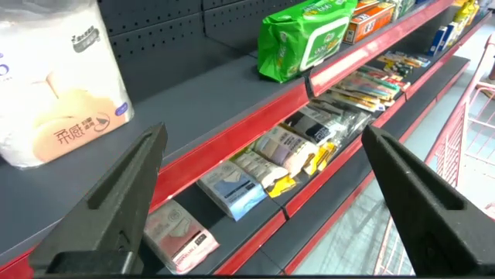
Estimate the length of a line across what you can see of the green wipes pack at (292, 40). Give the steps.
True size ≈ 16.6 cm
Edge pixels: (258, 55), (349, 18)
Size in the image = √((349 - 258)² + (55 - 18)²) = 98 px
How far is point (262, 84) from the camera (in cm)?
42.7
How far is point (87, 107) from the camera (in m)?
0.31
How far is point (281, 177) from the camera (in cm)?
77.1
